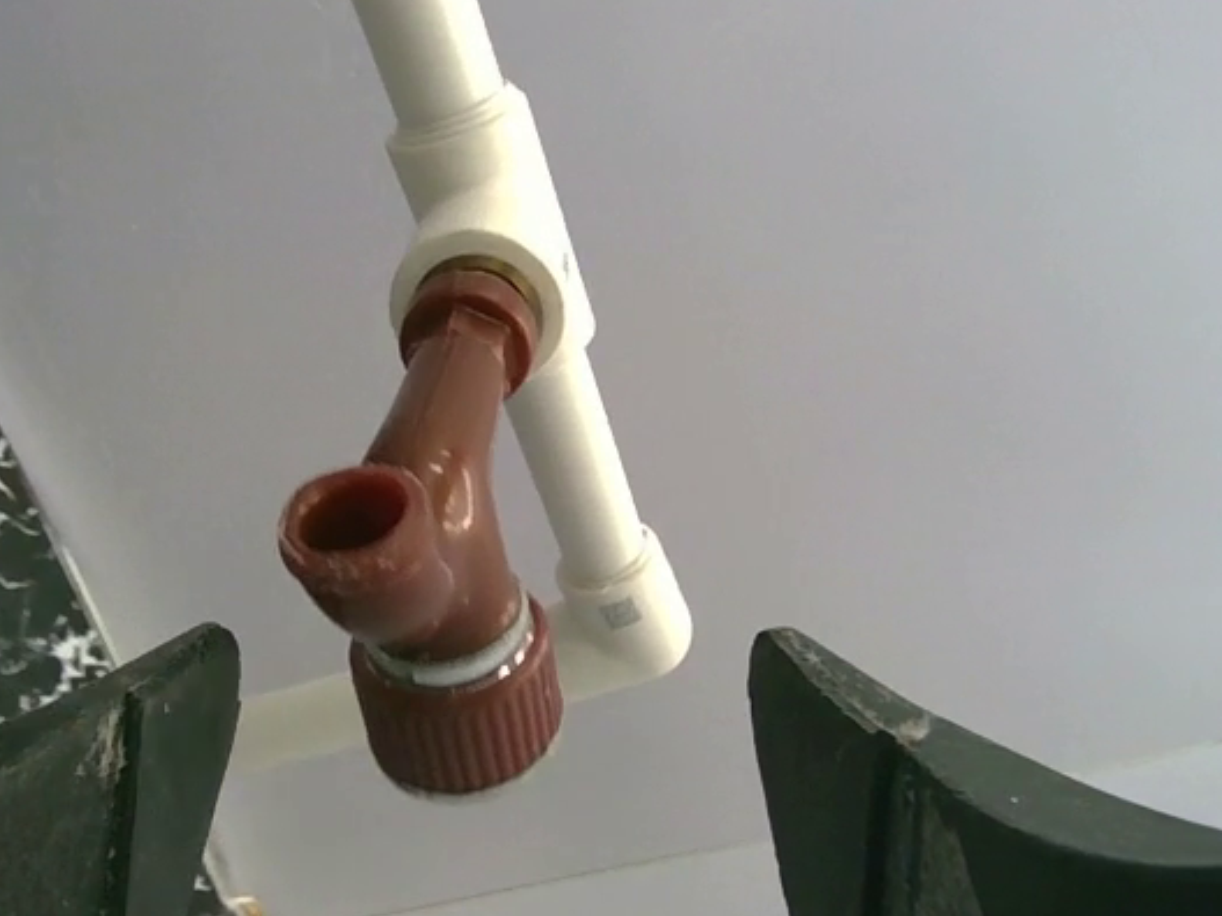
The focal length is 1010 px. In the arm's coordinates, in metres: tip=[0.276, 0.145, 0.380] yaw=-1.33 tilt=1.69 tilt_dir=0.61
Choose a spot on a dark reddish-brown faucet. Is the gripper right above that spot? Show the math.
Dark reddish-brown faucet: at (393, 548)
Going straight down, the gripper lands at: (439, 656)
Gap right in the picture ≈ -0.026 m
Gap up in the picture ≈ -0.013 m (as if seen from straight overhead; perspective puts the point's pixel above the landing spot)
Picture right, in the arm's axes = (cos(yaw), sin(yaw)) = (cos(-1.33), sin(-1.33)) = (0.238, -0.971)
Picture up, in the arm's axes = (-sin(yaw), cos(yaw)) = (0.971, 0.238)
Move = gap right × picture right + gap up × picture up = -0.026 × (0.238, -0.971) + (-0.013) × (0.971, 0.238) = (-0.019, 0.022) m
Goal = tip + move = (0.276, 0.145) + (-0.019, 0.022) = (0.257, 0.167) m
Distance to move = √((-0.019)² + 0.022²) = 0.029 m
Lined up (within 0.02 m)? 0.029 ≥ 0.02, so no
